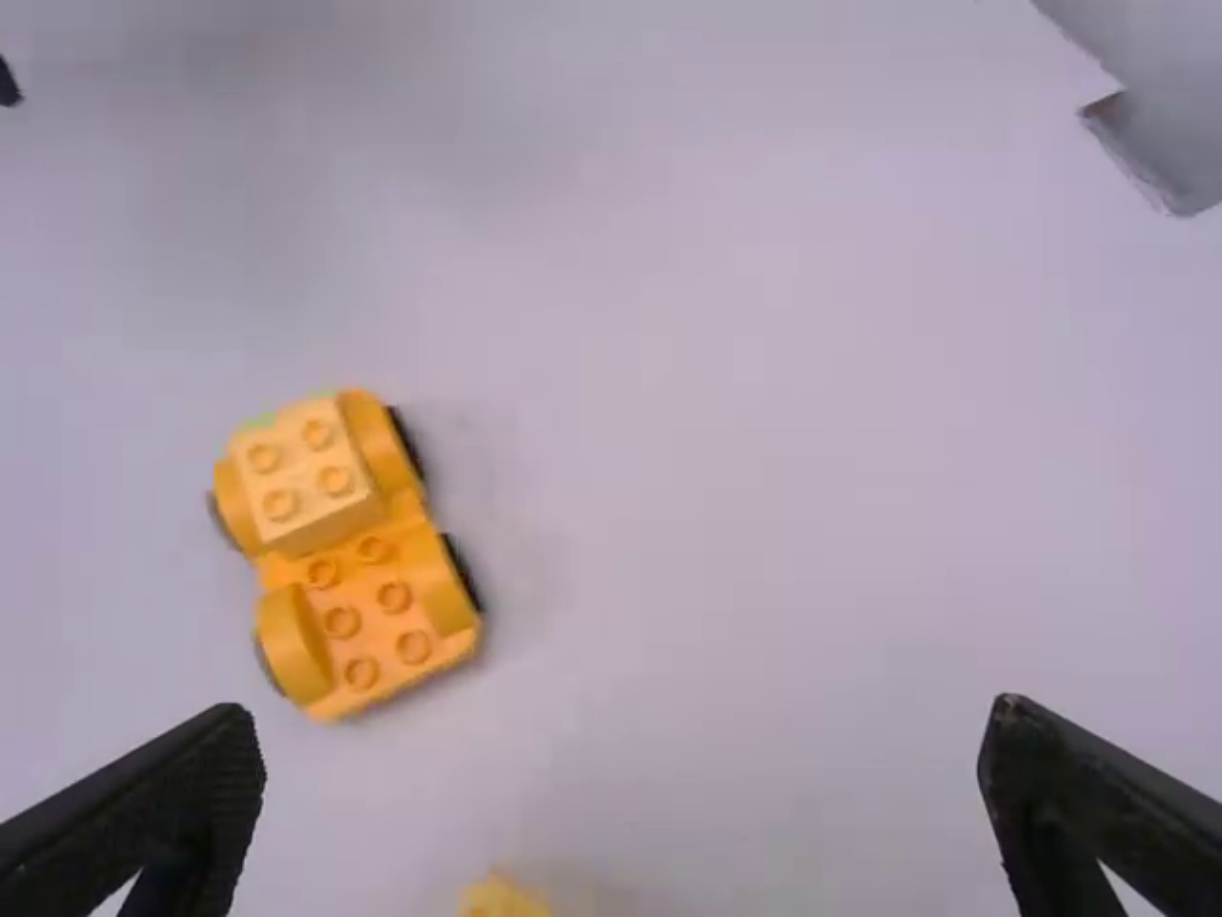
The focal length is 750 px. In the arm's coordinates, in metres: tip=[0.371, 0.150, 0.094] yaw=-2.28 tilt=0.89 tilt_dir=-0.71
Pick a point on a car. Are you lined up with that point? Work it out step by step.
Car: at (342, 554)
Where the gripper would land if it went straight down: (620, 786)
Gap right in the image ≈ -0.081 m
Gap up in the image ≈ 0.062 m
Image right, in the arm's axes = (cos(yaw), sin(yaw)) = (cos(-2.28), sin(-2.28)) = (-0.651, -0.759)
Image up, in the arm's axes = (-sin(yaw), cos(yaw)) = (0.759, -0.651)
Move = gap right × image right + gap up × image up = -0.081 × (-0.651, -0.759) + 0.062 × (0.759, -0.651) = (0.100, 0.021) m
Target = tip + move = (0.371, 0.150) + (0.100, 0.021) = (0.471, 0.171) m
Length of the move = √(0.100² + 0.021²) = 0.102 m
Lined up (within 0.02 m)? 0.102 ≥ 0.02, so no
